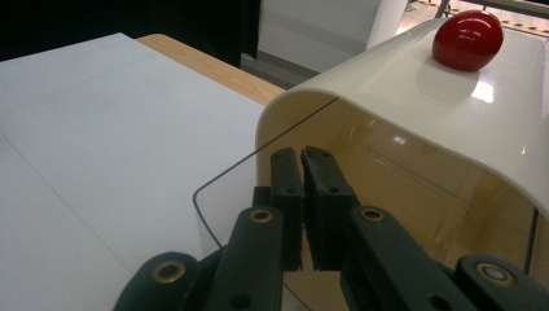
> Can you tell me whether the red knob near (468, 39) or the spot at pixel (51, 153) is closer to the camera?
It's the red knob near (468, 39).
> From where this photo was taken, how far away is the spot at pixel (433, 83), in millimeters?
It's roughly 120 millimeters from the lens.
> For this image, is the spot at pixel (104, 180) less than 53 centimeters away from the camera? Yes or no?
yes
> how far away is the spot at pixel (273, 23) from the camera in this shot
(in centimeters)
The spot at pixel (273, 23) sits about 188.5 centimeters away.
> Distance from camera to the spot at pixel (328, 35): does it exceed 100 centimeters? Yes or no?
yes
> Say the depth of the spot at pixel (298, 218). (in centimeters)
Estimated at 7.9 centimeters.
